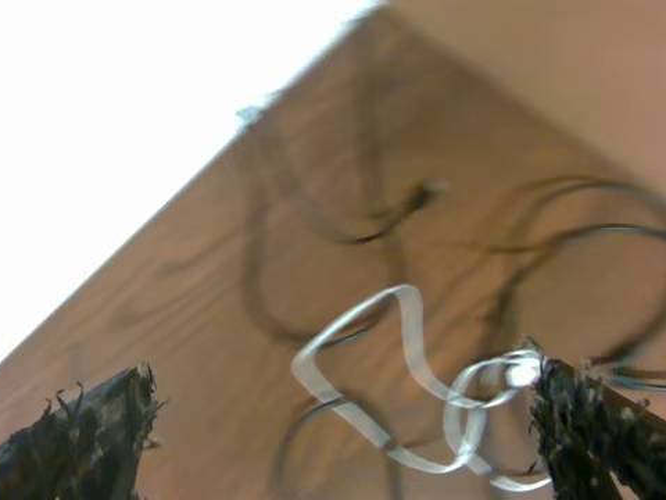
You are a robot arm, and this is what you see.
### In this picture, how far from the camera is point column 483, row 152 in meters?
0.431 m.

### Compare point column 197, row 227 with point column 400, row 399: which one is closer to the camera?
Point column 400, row 399.

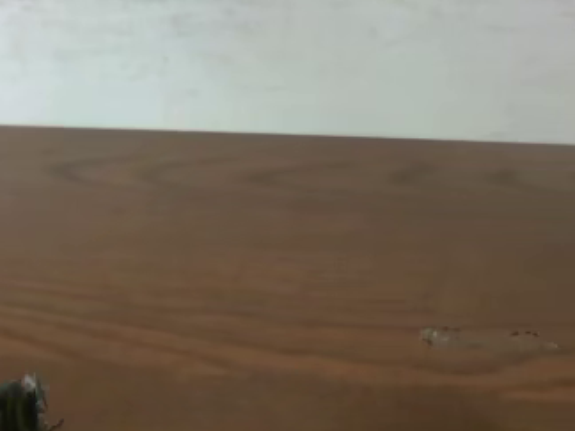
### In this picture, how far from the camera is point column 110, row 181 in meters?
0.550 m.

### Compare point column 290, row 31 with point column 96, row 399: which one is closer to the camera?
Point column 96, row 399.

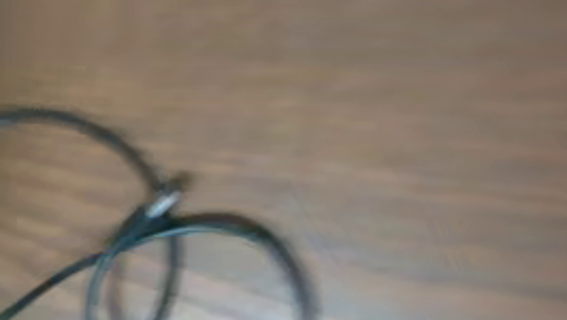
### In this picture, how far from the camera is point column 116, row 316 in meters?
0.326 m.

